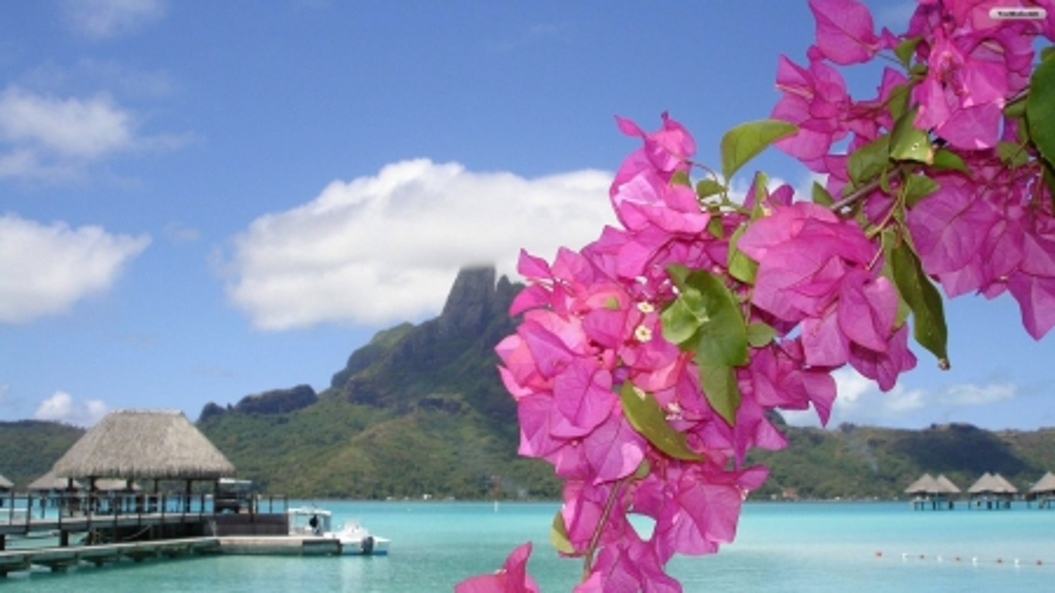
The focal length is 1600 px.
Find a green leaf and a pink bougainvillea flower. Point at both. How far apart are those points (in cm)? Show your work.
Green leaf: pixel (922, 303), depth ≈ 66.8 cm
Pink bougainvillea flower: pixel (655, 183), depth ≈ 67.1 cm
Difference in the image plane ≈ 12.2 cm
Depth difference = 67.1 - 66.8 = 0.3 cm
Distance = sqrt(difference in the image plane^2 + depth difference^2) = sqrt(12.2^2 + 0.3^2) = 12.2 cm
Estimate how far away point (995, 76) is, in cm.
66.4
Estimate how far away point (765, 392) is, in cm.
67.0
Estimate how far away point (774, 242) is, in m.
0.66
